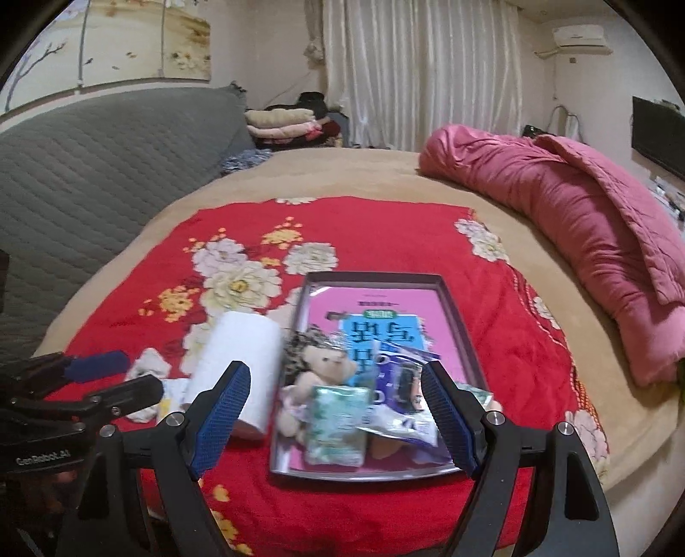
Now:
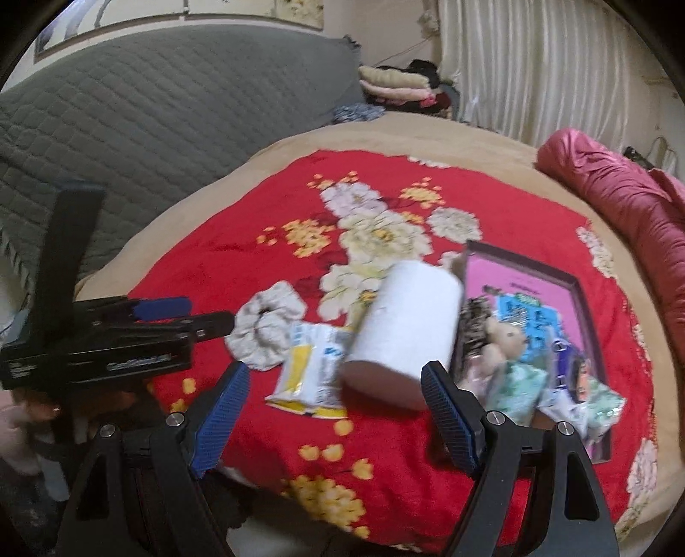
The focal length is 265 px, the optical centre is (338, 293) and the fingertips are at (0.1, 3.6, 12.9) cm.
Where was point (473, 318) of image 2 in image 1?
[293, 350]
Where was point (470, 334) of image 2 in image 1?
[290, 366]
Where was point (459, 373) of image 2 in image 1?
[282, 403]
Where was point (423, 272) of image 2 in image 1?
[236, 321]
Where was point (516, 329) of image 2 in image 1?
[334, 352]
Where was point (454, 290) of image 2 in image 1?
[270, 330]
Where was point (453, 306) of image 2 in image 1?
[265, 345]
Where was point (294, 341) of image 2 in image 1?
[162, 396]
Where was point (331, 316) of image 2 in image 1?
[189, 370]
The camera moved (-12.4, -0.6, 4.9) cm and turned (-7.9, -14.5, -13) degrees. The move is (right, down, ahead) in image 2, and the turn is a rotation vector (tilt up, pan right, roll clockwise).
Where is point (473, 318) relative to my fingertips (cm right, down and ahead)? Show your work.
In image 1: (293, 350)
Lens distortion: too large to triangulate
Depth: about 24.9 cm
Right of the camera: about 14.1 cm
Down from the camera: about 2.6 cm
Offset = (right, down, depth) - fingertips = (14.1, 2.6, 24.9) - (0.1, 3.6, 12.9) = (14.0, -1.0, 12.0) cm
Between the fingers? no
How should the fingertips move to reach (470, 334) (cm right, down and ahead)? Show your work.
In image 1: (290, 366)
Lens distortion: too large to triangulate
Depth: about 23.7 cm
Right of the camera: about 13.2 cm
Down from the camera: about 4.1 cm
Offset = (right, down, depth) - fingertips = (13.2, 4.1, 23.7) - (0.1, 3.6, 12.9) = (13.1, 0.5, 10.8) cm
Between the fingers? no
